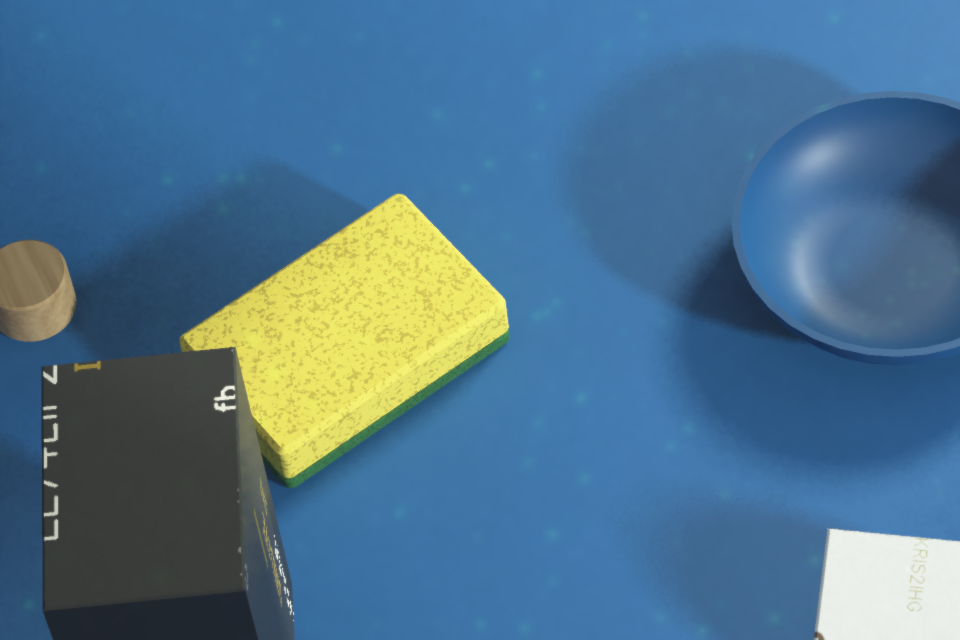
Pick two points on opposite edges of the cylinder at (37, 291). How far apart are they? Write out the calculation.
Physical size ≈ 3.7 cm
Edges: (37, 240), (37, 340)
Size in the image = 340 - 240 = 100 px
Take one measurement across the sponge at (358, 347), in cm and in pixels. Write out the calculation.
Physical size ≈ 7.0 cm
Edges: (298, 259), (403, 412)
Size in the image = sqrt((403 - 298)^2 + (412 - 259)^2) = 186 px
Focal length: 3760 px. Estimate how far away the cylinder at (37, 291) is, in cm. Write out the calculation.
Distance from the camera = focal length * physical size / size in the image = 3760 * 3.7 / 100 = 139.1 cm
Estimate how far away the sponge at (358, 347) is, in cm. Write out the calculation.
Distance from the camera = focal length * physical size / size in the image = 3760 * 7.0 / 186 = 141.5 cm
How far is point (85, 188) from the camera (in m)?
1.439
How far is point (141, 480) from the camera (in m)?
1.181
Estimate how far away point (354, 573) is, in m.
1.335
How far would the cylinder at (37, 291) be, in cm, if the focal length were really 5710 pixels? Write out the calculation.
Distance from the camera = focal length * physical size / size in the image = 5710 * 3.7 / 100 = 211.3 cm
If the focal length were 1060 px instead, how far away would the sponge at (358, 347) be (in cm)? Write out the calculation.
Distance from the camera = focal length * physical size / size in the image = 1060 * 7.0 / 186 = 39.9 cm
